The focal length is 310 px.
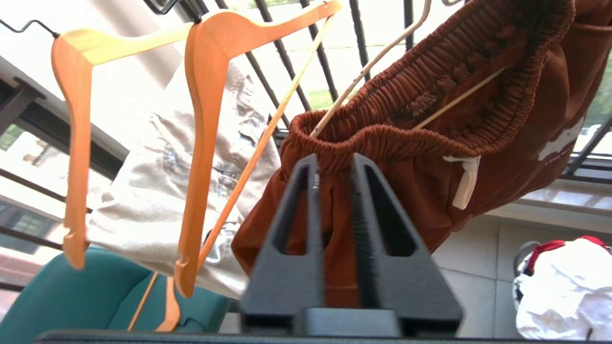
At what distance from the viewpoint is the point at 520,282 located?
37.85 inches
